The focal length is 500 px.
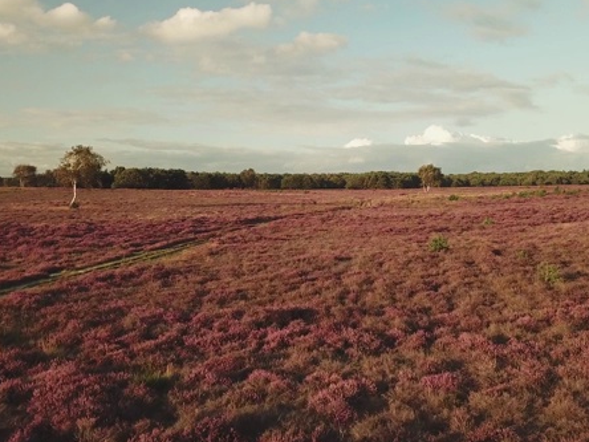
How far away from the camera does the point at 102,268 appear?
86.4 feet

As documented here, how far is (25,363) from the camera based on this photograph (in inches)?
485

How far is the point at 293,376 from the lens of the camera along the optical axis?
35.4ft

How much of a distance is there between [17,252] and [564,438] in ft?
107

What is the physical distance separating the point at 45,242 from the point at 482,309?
31.4 m

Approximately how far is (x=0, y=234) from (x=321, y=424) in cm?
3998

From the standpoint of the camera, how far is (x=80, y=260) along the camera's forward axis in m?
28.8

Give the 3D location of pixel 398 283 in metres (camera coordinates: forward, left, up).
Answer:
(19.73, -4.18, -2.50)

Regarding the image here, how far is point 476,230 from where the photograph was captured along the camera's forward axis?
37189 mm

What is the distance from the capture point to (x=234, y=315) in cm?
1610

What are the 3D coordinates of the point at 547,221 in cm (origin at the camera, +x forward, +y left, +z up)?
(4069, -2139, -1)

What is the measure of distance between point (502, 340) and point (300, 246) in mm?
20883

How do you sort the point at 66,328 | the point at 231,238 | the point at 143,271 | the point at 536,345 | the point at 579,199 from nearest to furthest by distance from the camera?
the point at 536,345 → the point at 66,328 → the point at 143,271 → the point at 231,238 → the point at 579,199

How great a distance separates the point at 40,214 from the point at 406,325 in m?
58.5

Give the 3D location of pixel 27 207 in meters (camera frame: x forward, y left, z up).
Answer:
(73.79, 37.36, 1.84)

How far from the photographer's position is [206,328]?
48.2 ft

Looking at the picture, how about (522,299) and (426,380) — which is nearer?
(426,380)

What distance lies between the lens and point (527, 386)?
936 centimetres

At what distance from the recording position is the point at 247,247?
32.3m

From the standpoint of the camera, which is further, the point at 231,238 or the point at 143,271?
the point at 231,238

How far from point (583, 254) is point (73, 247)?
99.8 ft

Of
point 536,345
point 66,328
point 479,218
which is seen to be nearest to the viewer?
point 536,345
